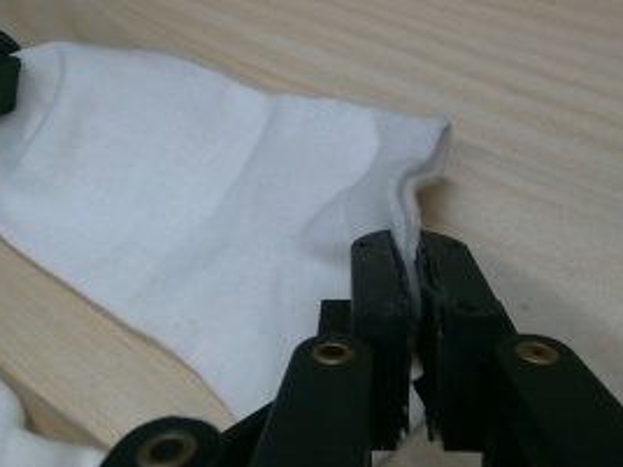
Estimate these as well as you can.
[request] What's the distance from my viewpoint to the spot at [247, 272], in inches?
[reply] The depth is 5 in.
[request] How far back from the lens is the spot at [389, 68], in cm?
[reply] About 16 cm.
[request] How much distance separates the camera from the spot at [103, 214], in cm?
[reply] I'd say 16 cm.
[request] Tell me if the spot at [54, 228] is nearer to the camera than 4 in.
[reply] No
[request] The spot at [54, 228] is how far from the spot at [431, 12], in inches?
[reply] Around 5 in.
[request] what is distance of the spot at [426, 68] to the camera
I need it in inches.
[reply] I'd estimate 6 in.
